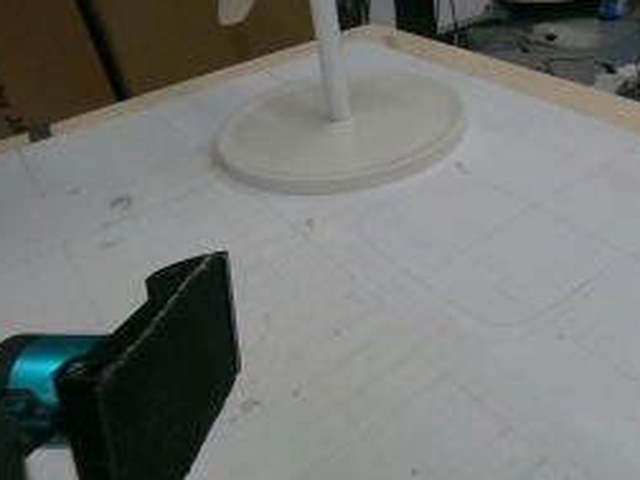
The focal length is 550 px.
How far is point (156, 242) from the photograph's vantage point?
38.5cm

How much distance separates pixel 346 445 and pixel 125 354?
0.177 m

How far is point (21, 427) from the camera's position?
68mm

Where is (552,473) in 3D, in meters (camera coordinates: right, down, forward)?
(0.088, 0.089, 0.196)

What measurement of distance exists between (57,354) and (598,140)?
405 millimetres

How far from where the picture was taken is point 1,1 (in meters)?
1.438

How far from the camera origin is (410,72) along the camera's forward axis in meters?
0.529

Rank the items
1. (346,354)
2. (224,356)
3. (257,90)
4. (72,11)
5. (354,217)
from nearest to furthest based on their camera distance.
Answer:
(224,356) < (346,354) < (354,217) < (257,90) < (72,11)

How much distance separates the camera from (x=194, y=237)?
14.96 inches

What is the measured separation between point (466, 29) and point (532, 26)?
0.984 feet

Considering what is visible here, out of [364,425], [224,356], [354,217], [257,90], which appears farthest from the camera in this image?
[257,90]

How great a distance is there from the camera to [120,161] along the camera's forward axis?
1.637 ft

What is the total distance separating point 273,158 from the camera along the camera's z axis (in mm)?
428

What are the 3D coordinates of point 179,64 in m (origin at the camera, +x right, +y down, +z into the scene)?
(-0.399, -0.506, 1.688)

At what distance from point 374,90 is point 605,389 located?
353 mm

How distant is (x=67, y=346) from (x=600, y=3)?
289.5 centimetres

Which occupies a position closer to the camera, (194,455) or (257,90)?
(194,455)

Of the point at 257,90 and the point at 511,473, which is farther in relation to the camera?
the point at 257,90

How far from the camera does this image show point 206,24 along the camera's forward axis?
1.680m

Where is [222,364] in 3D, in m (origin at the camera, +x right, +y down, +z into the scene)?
(-0.016, 0.021, 0.095)

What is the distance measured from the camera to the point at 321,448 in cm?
22.9

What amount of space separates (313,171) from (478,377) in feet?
0.687

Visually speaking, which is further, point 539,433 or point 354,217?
point 354,217
